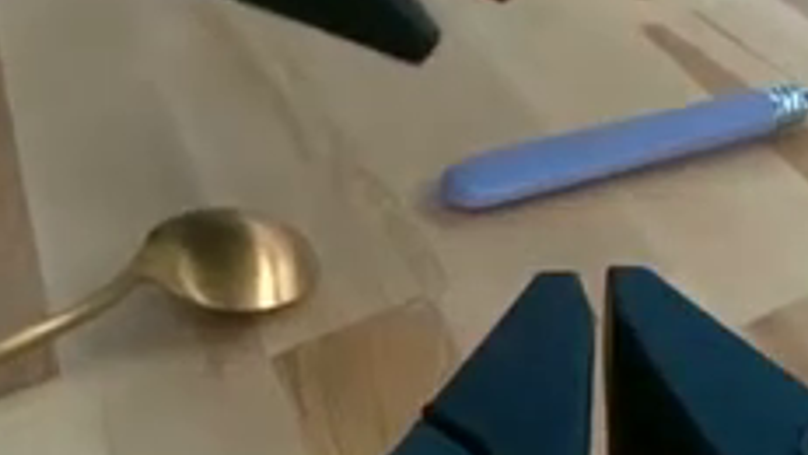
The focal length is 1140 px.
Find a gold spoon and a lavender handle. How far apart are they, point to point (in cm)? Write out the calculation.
Gold spoon: pixel (225, 260), depth ≈ 26.4 cm
Lavender handle: pixel (536, 169), depth ≈ 28.6 cm
Offset across the image ≈ 7.6 cm
Depth offset = 28.6 - 26.4 = 2.2 cm
Total distance = sqrt(offset across the image^2 + depth offset^2) = sqrt(7.6^2 + 2.2^2) = 7.9 cm
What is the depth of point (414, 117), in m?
0.320
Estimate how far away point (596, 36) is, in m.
0.341
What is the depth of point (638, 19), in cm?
34.7
